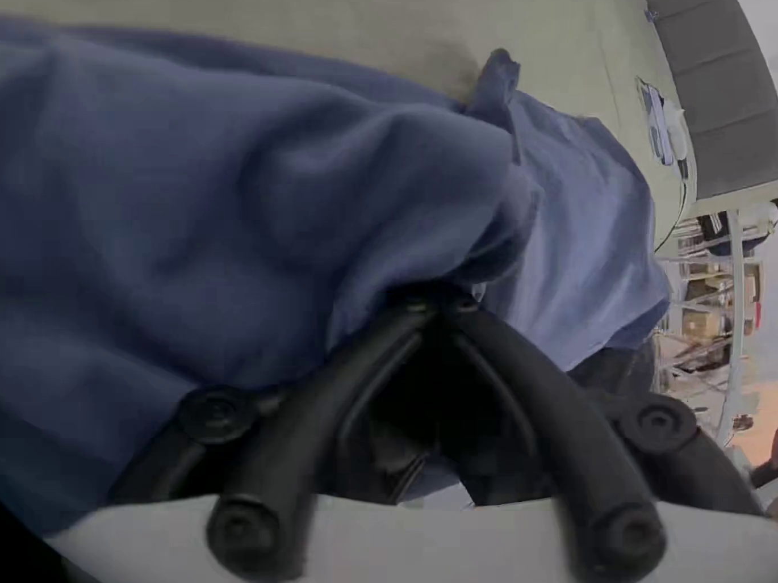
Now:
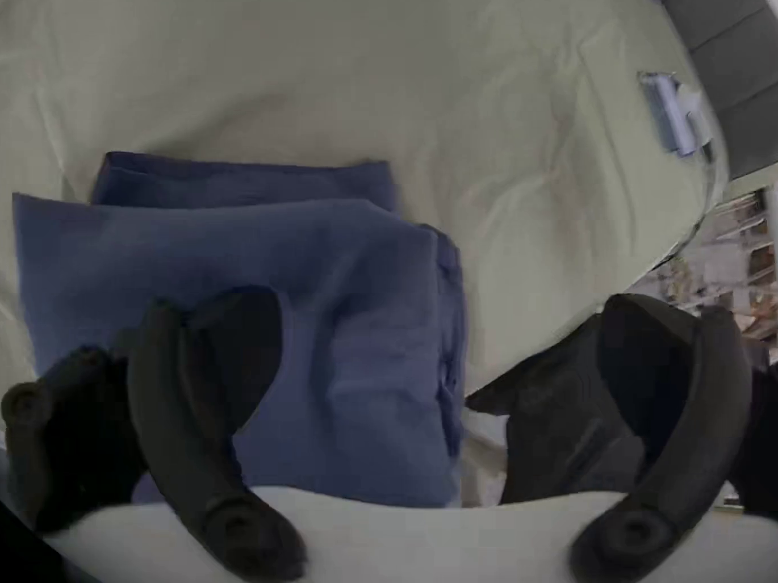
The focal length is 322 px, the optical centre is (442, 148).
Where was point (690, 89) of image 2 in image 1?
[673, 107]
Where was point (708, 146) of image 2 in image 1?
[683, 162]
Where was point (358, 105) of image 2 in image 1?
[436, 8]
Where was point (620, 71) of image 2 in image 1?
[625, 72]
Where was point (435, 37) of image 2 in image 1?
out of view
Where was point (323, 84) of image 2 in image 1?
out of view
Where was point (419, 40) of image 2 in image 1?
out of view
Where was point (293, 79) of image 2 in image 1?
out of view
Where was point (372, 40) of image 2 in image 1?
out of view
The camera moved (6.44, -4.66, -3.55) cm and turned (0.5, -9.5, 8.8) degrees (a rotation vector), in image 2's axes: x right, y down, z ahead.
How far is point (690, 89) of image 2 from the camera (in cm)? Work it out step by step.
Match in image 1: (673, 107)
Lens distortion: too large to triangulate
Estimated depth: about 54.4 cm
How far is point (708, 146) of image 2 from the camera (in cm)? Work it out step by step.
Match in image 1: (683, 162)
Lens distortion: too large to triangulate
Estimated depth: about 53.0 cm
